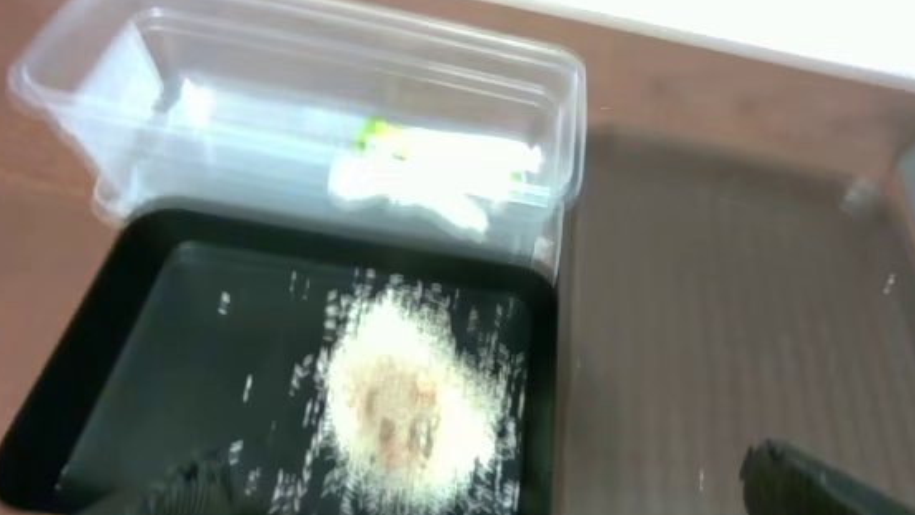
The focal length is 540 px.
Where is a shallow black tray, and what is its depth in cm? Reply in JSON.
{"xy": [138, 403], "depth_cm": 31.0}
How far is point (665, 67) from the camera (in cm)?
54.0
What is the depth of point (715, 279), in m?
0.415
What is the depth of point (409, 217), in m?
0.336
